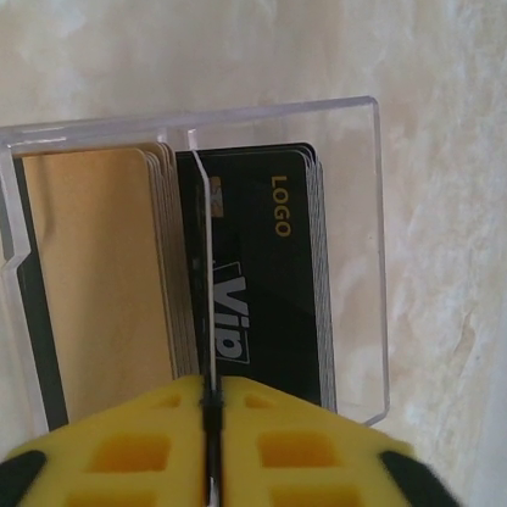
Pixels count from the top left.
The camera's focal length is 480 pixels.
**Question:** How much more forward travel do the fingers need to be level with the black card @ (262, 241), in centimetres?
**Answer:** Estimated 3.5 cm.

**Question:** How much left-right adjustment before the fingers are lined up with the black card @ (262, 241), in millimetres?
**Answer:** 12 mm right, more or less.

